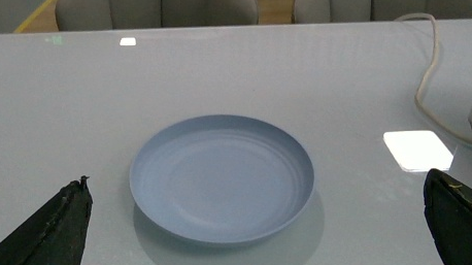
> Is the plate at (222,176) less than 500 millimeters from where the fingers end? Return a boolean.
True
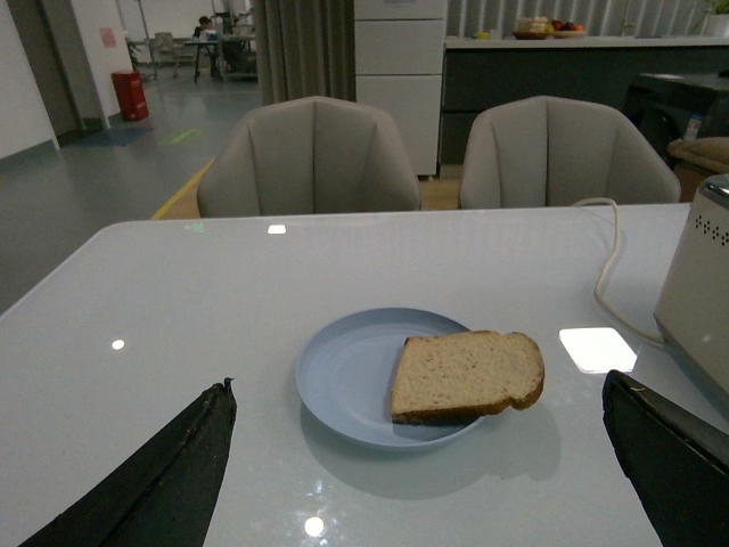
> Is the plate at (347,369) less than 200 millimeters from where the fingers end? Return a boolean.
False
